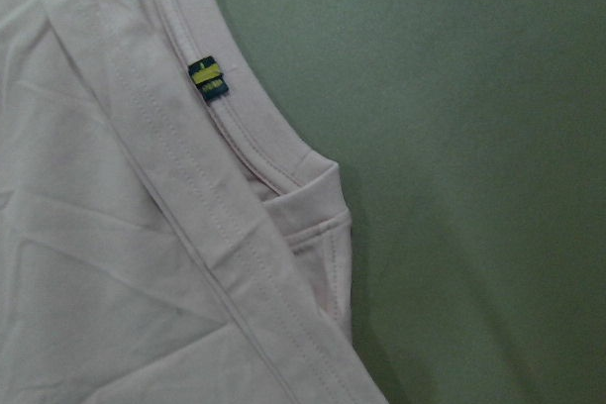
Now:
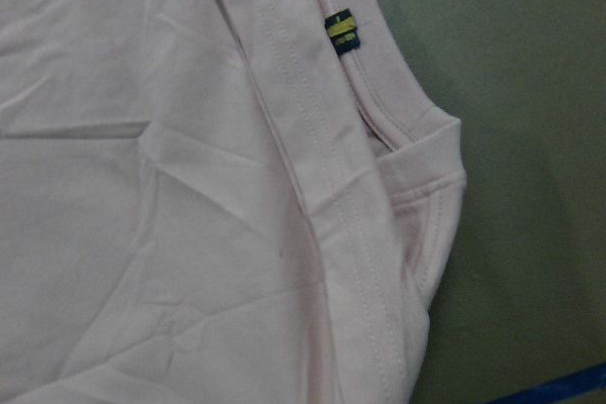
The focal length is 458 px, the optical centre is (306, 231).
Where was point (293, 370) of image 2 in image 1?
out of view
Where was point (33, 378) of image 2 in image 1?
out of view
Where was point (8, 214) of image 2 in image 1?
out of view
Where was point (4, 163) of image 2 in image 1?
out of view
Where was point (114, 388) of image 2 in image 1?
out of view
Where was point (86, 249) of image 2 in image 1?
out of view
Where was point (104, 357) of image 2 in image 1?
out of view
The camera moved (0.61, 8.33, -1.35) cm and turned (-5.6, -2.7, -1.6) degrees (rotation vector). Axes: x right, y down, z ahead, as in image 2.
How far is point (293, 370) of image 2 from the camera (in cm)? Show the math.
Match in image 1: out of view, so can't triangulate
Depth by eye: about 19.7 cm
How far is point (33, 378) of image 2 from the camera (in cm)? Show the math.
Match in image 1: out of view, so can't triangulate
Depth by eye: about 22.1 cm
